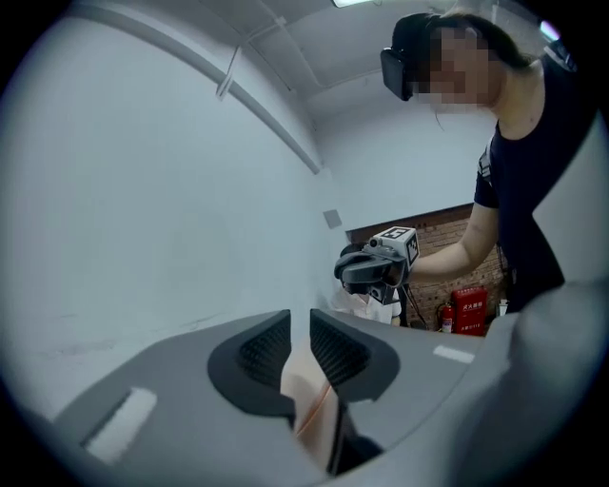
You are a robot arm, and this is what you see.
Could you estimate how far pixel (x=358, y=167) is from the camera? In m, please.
1.58 m
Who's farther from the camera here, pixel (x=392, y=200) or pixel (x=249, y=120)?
pixel (x=392, y=200)
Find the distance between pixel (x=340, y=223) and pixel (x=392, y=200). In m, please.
0.65 m
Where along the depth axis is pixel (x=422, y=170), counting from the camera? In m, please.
1.26 m
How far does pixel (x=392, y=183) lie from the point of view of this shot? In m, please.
1.41 m
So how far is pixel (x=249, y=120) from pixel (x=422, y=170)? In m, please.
1.79 m
